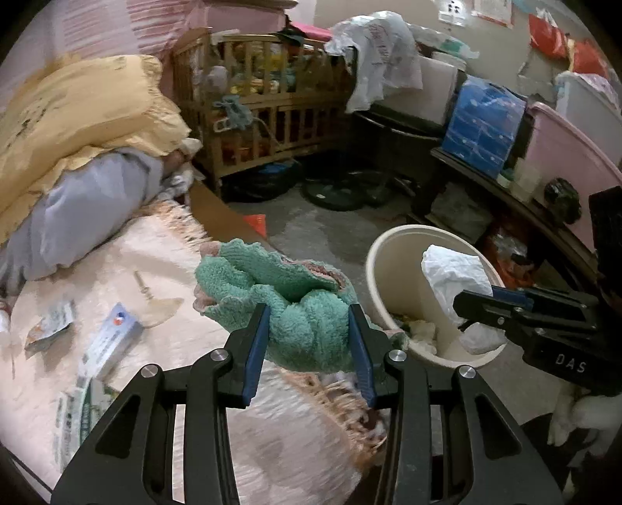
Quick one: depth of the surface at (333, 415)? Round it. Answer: 18 centimeters.
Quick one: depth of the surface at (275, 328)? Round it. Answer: 11 centimeters.
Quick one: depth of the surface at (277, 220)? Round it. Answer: 110 centimeters.
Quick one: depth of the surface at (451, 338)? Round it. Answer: 42 centimeters.
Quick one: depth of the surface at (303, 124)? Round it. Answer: 108 centimeters.
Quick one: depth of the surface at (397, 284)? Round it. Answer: 48 centimeters.
